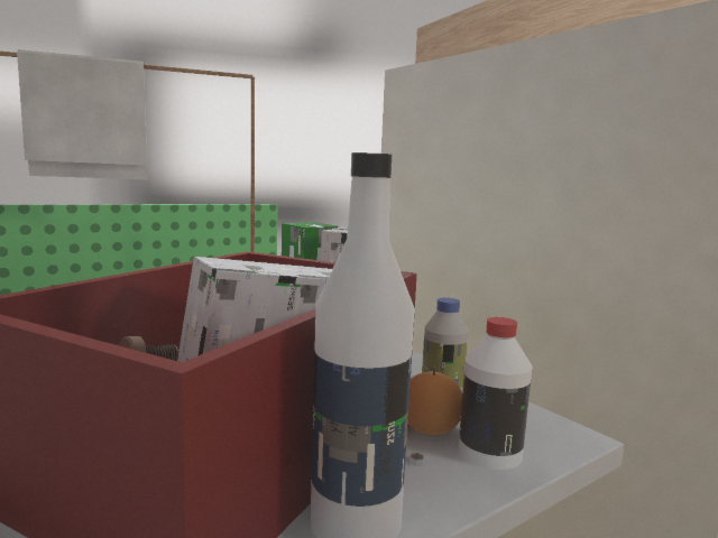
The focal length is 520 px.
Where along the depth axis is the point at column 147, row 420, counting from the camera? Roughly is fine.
31 centimeters
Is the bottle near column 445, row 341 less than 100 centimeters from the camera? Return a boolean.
True
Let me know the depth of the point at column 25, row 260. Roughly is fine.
95 centimeters
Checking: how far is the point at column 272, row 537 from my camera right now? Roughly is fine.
40 centimeters
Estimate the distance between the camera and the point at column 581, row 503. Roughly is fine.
100 centimeters
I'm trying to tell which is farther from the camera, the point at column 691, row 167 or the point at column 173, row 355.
The point at column 691, row 167
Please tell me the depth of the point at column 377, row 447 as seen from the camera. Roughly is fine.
38 centimeters
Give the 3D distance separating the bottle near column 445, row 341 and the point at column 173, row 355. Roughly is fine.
33 centimeters
